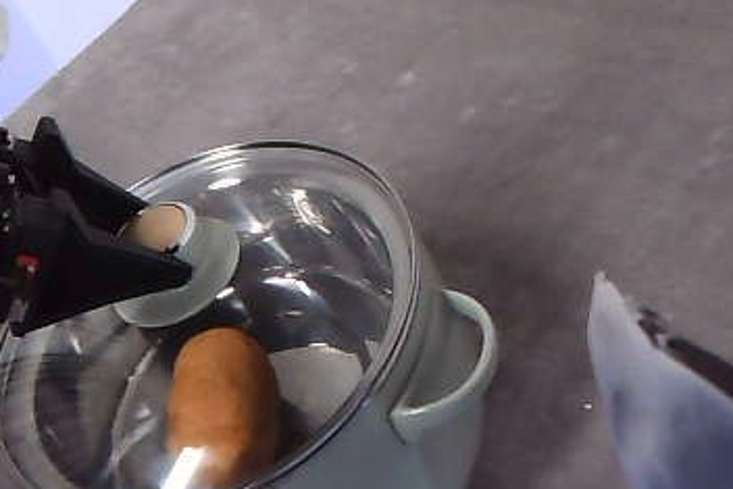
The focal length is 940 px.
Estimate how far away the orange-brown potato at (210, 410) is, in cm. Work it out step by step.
Physical size ≈ 5.7 cm
Edge pixels: (169, 410), (277, 410)
Size in the image = 277 − 169 = 108 px
Depth = focal length × physical size ÷ size in the image = 940 × 5.7 ÷ 108 = 49.6 cm
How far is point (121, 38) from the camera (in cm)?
105.6
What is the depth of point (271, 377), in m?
0.512
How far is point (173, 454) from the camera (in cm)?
47.9
